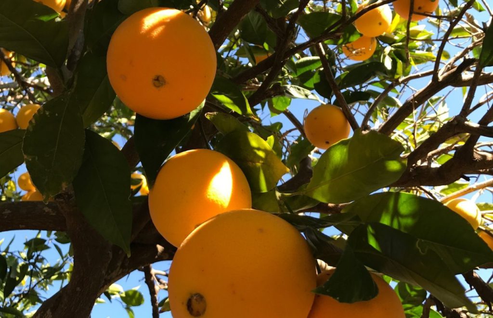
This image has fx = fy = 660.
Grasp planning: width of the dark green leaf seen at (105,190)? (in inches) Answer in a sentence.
The dark green leaf seen at (105,190) is approximately 1.5 in in width.
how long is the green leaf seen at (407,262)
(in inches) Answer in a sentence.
The physical length of the green leaf seen at (407,262) comes to roughly 3.3 in.
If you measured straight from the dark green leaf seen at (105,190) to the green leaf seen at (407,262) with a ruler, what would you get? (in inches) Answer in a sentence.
The Euclidean distance from the dark green leaf seen at (105,190) to the green leaf seen at (407,262) measures 8.5 in.
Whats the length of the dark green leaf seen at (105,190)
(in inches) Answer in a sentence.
Based on the photo, the length of the dark green leaf seen at (105,190) is estimated at 3.5 in.
